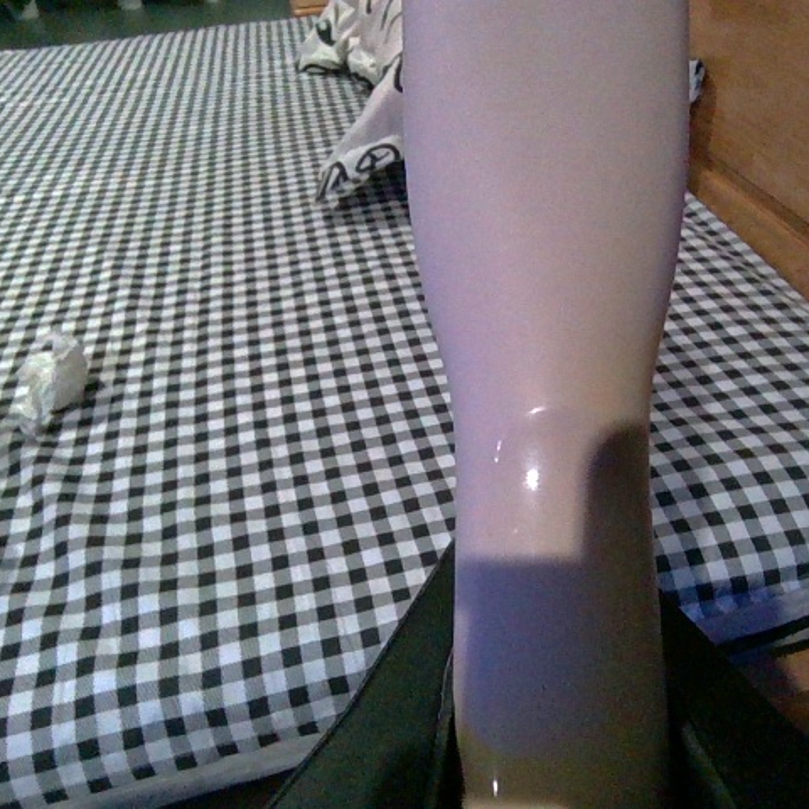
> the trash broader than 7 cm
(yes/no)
no
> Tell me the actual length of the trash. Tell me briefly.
7.1 cm end to end.
